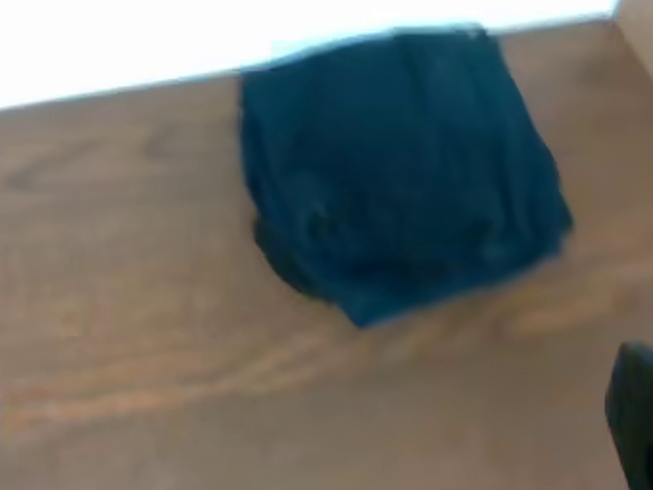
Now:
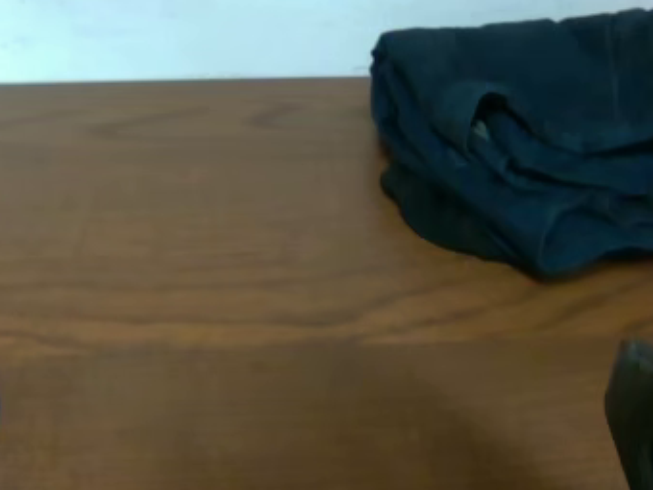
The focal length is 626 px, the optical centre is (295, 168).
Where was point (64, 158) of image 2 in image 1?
out of view
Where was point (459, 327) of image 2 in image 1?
[307, 368]
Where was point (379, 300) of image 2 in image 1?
[253, 351]
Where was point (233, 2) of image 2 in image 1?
[104, 34]
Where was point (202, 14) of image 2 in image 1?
[77, 46]
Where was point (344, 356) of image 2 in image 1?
[231, 406]
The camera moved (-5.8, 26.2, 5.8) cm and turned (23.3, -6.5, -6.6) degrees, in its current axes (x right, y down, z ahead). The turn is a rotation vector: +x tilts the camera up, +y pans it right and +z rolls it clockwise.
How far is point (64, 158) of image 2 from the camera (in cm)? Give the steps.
In image 1: out of view, so can't triangulate
Estimated depth: about 48.9 cm
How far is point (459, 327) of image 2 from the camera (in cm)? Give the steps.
In image 1: (307, 368)
Lens distortion: small
With the camera's turn undone = (307, 368) rotated by (-23.3, 6.5, 6.6) degrees = (345, 720)
Disparity in y = 720 - 327 = 393 px
Pixels from centre = 720 - 168 = 552 px
Depth = (focal length * move down - pixels from centre * move ahead) / disparity = (626 * 26.2 - 552 * 5.8) / 393 = (16401.2 - 3201.6) / 393 = 13199.6 / 393 = 33.6 cm
